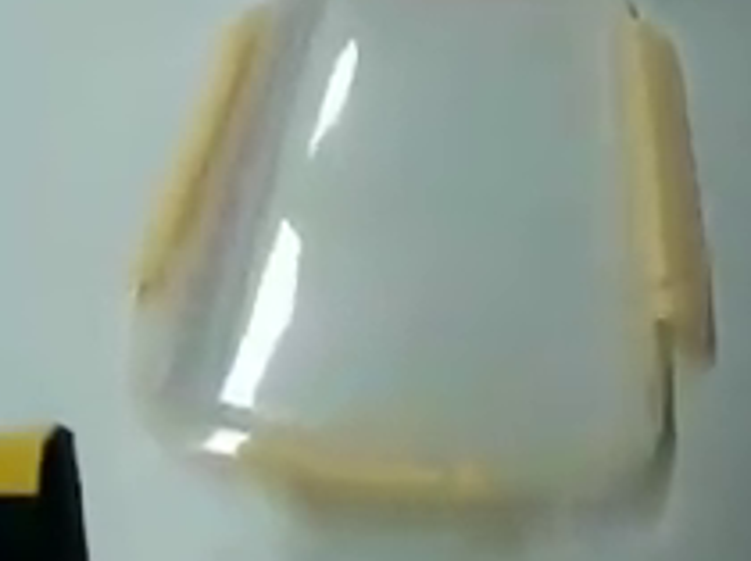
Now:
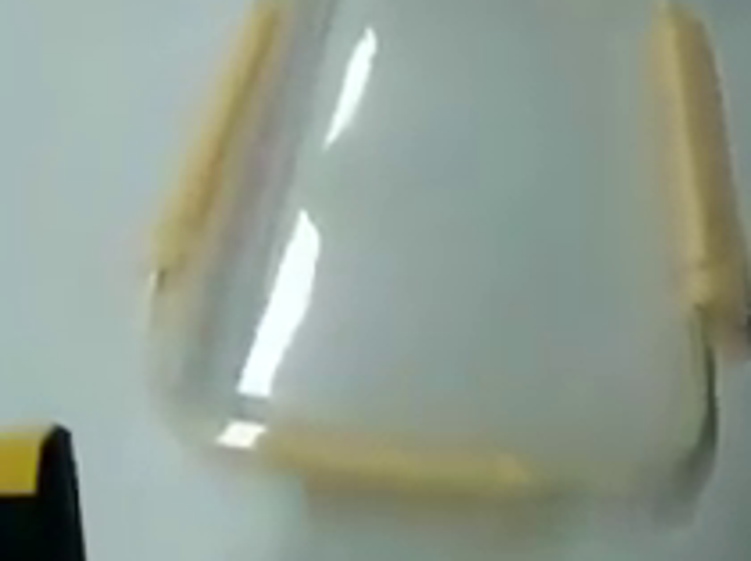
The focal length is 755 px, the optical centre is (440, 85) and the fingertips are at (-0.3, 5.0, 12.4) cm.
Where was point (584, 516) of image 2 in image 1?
[558, 520]
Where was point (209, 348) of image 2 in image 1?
[191, 358]
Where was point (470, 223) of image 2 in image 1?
[444, 237]
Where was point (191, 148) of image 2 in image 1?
[175, 163]
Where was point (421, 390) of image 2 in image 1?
[398, 398]
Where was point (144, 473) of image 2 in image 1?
[133, 478]
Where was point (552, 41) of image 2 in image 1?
[525, 59]
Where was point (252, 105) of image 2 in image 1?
[233, 121]
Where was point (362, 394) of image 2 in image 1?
[344, 402]
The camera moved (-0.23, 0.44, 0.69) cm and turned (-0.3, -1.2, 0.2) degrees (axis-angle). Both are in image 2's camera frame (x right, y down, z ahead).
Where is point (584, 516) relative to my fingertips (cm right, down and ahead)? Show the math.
Match in image 1: (558, 520)
Lens distortion: too large to triangulate
Estimated depth ≈ 15.5 cm
Right of the camera ≈ 3.4 cm
Down from the camera ≈ 10.2 cm
From the fingertips = (right, down, depth) - fingertips = (3.4, 10.2, 15.5) - (-0.3, 5.0, 12.4) = (3.7, 5.2, 3.1) cm
Between the fingers? no
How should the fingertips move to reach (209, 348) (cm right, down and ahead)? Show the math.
Match in image 1: (191, 358)
Lens distortion: too large to triangulate
Estimated depth ≈ 18.8 cm
Right of the camera ≈ -6.2 cm
Down from the camera ≈ 7.1 cm
From the fingertips = (right, down, depth) - fingertips = (-6.2, 7.1, 18.8) - (-0.3, 5.0, 12.4) = (-5.9, 2.1, 6.4) cm
Between the fingers? no
